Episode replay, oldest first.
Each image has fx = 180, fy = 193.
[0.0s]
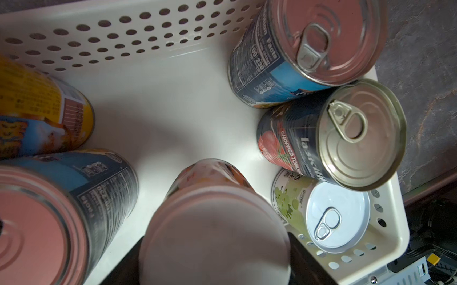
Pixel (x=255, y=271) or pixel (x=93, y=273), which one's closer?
In the comparison between pixel (x=93, y=273) and pixel (x=255, y=271), the closer to the camera is pixel (x=255, y=271).
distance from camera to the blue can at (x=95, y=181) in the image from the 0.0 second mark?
The scene depth at the blue can at (x=95, y=181) in the image from the 0.0 second mark is 117 millimeters.
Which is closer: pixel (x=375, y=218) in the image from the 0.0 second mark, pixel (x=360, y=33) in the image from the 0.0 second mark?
Of pixel (x=375, y=218) in the image from the 0.0 second mark and pixel (x=360, y=33) in the image from the 0.0 second mark, the shallower in depth is pixel (x=360, y=33) in the image from the 0.0 second mark.
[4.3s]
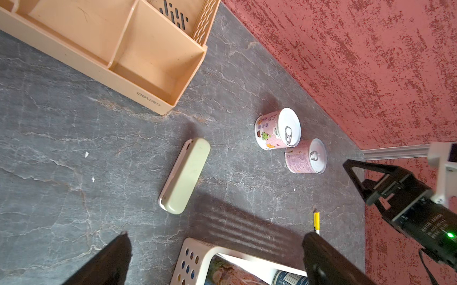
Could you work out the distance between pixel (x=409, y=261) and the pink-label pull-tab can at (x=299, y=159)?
The distance of pixel (x=409, y=261) from the pink-label pull-tab can at (x=299, y=159) is about 585 millimeters.
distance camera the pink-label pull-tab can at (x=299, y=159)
From the viewpoint of this photo, the pink-label pull-tab can at (x=299, y=159) is 422 millimeters away.
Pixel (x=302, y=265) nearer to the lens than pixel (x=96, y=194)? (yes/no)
no
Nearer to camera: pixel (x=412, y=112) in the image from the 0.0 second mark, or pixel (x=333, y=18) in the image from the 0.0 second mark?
Out of pixel (x=412, y=112) in the image from the 0.0 second mark and pixel (x=333, y=18) in the image from the 0.0 second mark, closest to the camera is pixel (x=333, y=18) in the image from the 0.0 second mark.
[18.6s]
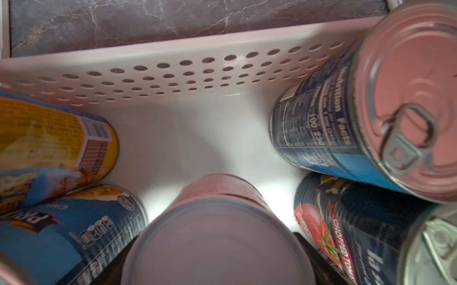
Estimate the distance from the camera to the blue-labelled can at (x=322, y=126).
Measured from the camera, the blue-labelled can at (x=322, y=126) is 101 millimeters away.
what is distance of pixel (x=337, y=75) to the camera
The distance between the lens and pixel (x=337, y=75) is 93 millimeters.
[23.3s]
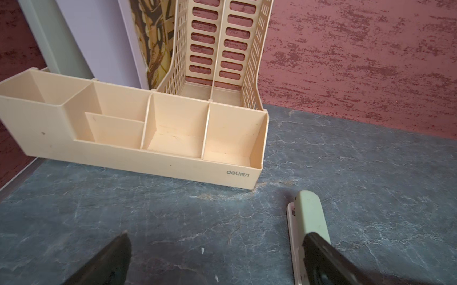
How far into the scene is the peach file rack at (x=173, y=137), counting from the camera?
The peach file rack at (x=173, y=137) is at a depth of 276 millimeters.
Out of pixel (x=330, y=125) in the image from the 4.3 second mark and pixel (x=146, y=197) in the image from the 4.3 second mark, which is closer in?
For pixel (x=330, y=125) in the image from the 4.3 second mark versus pixel (x=146, y=197) in the image from the 4.3 second mark, closer to the camera is pixel (x=146, y=197) in the image from the 4.3 second mark.
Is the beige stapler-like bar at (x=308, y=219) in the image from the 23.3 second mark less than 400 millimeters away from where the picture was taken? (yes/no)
yes
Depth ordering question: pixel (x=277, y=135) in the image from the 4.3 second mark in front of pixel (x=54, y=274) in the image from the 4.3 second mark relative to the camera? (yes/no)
no
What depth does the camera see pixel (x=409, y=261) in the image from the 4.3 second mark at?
In camera coordinates, pixel (x=409, y=261) in the image from the 4.3 second mark has a depth of 634 millimeters.
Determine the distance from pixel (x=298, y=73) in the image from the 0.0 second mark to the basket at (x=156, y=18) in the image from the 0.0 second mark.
The distance from pixel (x=298, y=73) in the image from the 0.0 second mark to the basket at (x=156, y=18) in the image from the 0.0 second mark is 115 millimeters.
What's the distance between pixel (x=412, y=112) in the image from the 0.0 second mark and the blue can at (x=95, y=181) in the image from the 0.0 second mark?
The segment joining pixel (x=412, y=112) in the image from the 0.0 second mark and the blue can at (x=95, y=181) in the image from the 0.0 second mark has a length of 415 millimeters.
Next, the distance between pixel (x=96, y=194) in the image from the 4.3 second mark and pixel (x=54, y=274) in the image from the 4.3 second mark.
The real-world distance between pixel (x=96, y=194) in the image from the 4.3 second mark and pixel (x=54, y=274) in the image from the 4.3 second mark is approximately 81 millimeters.
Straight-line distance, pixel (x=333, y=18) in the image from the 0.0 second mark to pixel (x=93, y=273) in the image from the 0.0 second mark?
Measured in 3D, the distance from pixel (x=333, y=18) in the image from the 0.0 second mark to pixel (x=93, y=273) in the image from the 0.0 second mark is 310 millimeters.
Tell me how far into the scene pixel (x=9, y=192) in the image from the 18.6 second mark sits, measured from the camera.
Pixel (x=9, y=192) in the image from the 18.6 second mark appears at a camera distance of 82 millimeters.
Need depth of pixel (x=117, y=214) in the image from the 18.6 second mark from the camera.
Pixel (x=117, y=214) in the image from the 18.6 second mark is at a depth of 132 millimeters.
